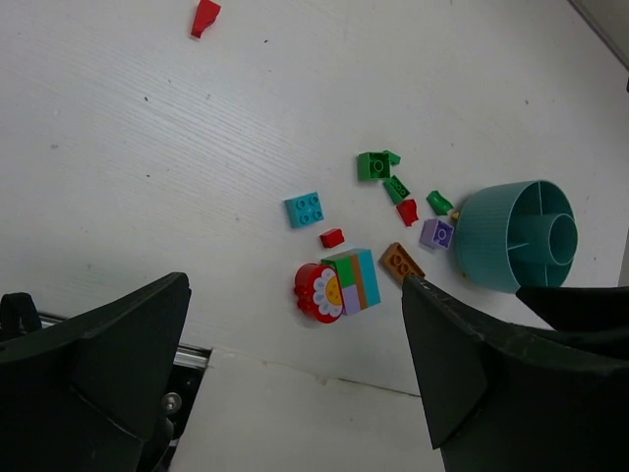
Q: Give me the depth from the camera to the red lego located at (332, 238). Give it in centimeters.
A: 43.4 cm.
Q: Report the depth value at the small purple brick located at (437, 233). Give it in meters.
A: 0.500 m.
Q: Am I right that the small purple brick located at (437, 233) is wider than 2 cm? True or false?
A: True.
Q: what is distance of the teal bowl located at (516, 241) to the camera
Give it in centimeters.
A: 48.0 cm.
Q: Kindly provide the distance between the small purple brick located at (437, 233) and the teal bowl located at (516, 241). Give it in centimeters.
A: 9.5 cm.
